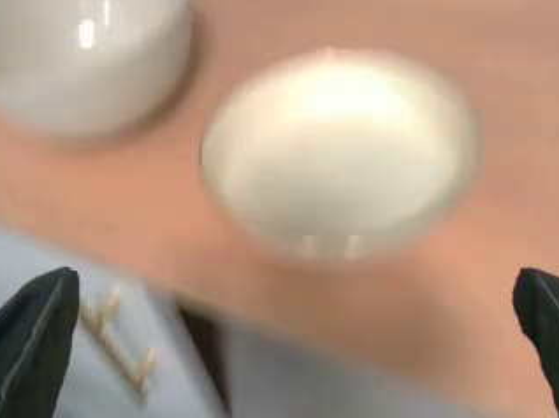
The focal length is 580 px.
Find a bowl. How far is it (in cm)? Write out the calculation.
Pixel: (340, 143)
Opposite edges: (201, 155), (477, 155)
Size in the image = 477 - 201 = 276 px
Real size ≈ 13.5 cm
Depth = focal length · real size / size in the image = 580 · 13.5 / 276 = 28.4 cm
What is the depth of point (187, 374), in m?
0.46
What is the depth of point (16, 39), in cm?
33.7
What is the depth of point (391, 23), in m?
0.36
